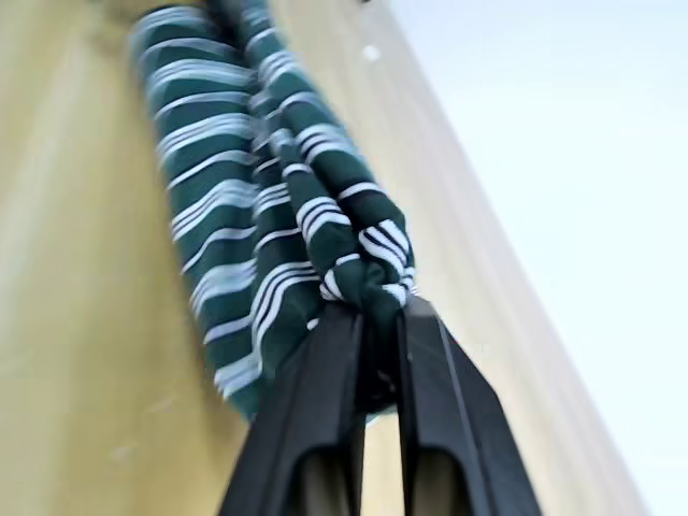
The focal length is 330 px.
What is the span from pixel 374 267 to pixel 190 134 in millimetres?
150

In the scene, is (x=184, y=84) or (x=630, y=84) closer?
(x=184, y=84)

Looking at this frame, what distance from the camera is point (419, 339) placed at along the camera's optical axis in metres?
0.067

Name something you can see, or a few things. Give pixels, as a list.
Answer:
- T-shirt (269, 204)

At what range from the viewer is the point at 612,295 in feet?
1.861

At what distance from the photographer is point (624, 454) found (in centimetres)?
52.1

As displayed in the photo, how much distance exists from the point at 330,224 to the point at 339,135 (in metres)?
0.047

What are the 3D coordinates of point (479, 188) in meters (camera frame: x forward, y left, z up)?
(0.703, -0.279, 0.188)

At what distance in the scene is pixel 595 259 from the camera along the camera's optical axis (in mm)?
591

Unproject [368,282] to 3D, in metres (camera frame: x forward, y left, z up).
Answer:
(0.084, -0.005, -0.002)

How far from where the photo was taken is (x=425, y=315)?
0.243 ft

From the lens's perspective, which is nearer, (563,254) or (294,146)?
(294,146)

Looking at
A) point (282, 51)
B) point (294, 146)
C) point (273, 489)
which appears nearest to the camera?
point (273, 489)

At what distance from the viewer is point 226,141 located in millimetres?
179

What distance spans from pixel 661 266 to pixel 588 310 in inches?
4.97

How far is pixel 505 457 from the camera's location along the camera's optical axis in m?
0.054

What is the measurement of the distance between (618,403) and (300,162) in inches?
26.34

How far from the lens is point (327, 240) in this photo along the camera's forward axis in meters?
0.094
